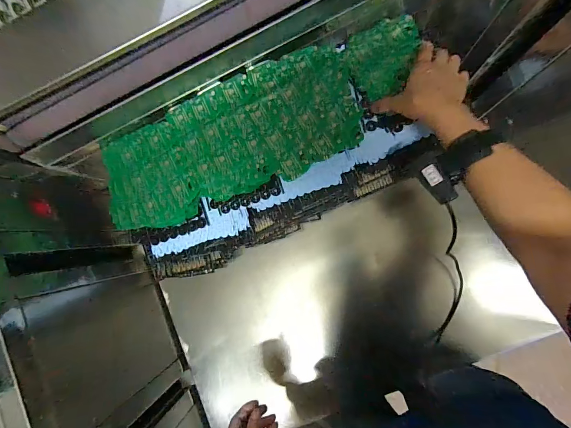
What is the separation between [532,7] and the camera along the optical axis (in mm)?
364

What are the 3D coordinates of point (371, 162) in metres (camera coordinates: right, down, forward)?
(0.147, -0.088, 0.531)

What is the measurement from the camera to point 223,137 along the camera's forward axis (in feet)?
1.569

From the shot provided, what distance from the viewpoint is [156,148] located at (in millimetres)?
499

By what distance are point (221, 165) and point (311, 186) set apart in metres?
0.159

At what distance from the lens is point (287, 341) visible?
0.641 meters

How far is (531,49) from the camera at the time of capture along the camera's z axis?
1.252 feet

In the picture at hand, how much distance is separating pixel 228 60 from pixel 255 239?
12.30 inches

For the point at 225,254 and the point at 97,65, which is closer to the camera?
the point at 97,65

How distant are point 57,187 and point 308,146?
1.442ft

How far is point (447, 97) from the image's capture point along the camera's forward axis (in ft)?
1.282

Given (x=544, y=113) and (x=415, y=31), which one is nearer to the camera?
(x=544, y=113)

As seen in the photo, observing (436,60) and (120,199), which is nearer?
(436,60)

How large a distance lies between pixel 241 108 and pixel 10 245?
1.261 feet

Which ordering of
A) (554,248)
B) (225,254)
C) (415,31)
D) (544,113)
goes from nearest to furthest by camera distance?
(554,248)
(544,113)
(415,31)
(225,254)

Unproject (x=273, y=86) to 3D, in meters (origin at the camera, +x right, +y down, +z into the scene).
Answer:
(-0.019, -0.194, 0.469)

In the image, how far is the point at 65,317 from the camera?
499 mm

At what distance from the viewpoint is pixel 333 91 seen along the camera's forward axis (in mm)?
455

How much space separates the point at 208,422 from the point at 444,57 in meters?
0.776

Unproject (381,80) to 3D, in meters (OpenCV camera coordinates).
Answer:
(0.157, -0.220, 0.506)

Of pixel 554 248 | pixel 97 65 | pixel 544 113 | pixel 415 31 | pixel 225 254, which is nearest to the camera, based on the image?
pixel 554 248

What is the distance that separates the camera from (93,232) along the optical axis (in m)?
0.596

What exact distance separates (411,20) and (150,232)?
56.9 centimetres
